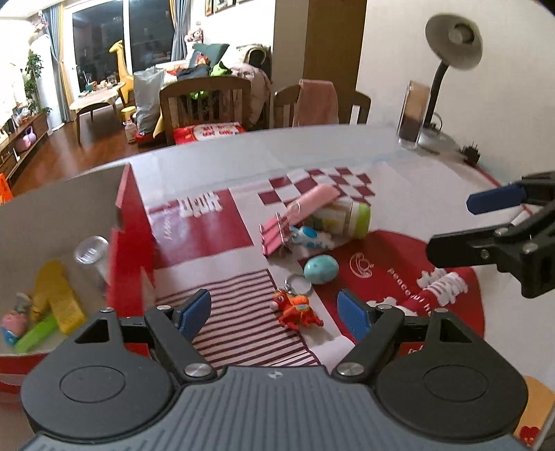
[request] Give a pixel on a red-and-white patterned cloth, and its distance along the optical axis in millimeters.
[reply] (x=208, y=226), 338 mm
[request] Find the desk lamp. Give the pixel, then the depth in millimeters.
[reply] (x=451, y=52), 376 mm
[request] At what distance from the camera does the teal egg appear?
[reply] ~267 mm
